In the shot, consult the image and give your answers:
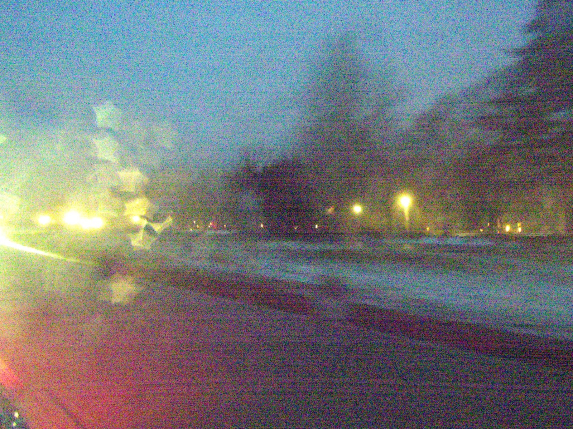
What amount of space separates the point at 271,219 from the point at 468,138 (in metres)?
23.2

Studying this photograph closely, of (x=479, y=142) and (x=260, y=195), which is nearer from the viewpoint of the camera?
(x=479, y=142)

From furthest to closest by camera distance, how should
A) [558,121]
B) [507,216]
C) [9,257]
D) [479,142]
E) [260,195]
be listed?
1. [260,195]
2. [507,216]
3. [479,142]
4. [558,121]
5. [9,257]

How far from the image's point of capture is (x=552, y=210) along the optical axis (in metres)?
56.0

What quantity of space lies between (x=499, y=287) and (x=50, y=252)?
647 inches

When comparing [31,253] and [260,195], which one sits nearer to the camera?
[31,253]

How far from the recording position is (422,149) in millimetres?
14494

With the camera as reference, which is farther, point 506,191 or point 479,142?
point 506,191

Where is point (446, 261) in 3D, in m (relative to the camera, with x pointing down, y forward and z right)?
(1.68, 13.53, 5.94)

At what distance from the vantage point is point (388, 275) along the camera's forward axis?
958 cm

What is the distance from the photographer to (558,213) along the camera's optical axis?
54.4 metres

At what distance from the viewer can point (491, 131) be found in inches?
1088

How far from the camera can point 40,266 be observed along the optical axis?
38.2 feet

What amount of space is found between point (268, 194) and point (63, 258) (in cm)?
2787

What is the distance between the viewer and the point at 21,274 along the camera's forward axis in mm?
9680

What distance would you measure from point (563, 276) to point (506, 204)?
2728 cm

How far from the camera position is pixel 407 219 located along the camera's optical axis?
60.2 metres

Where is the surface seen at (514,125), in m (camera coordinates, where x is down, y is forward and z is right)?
(-6.10, 25.76, 16.00)

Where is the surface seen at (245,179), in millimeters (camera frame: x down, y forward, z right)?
(-4092, 42615, -4987)

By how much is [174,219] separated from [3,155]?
129ft

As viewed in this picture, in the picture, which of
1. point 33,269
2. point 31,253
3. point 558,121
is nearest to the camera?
point 33,269

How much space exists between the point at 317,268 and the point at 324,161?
17.1 feet

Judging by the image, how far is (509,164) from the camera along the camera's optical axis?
24.1 metres
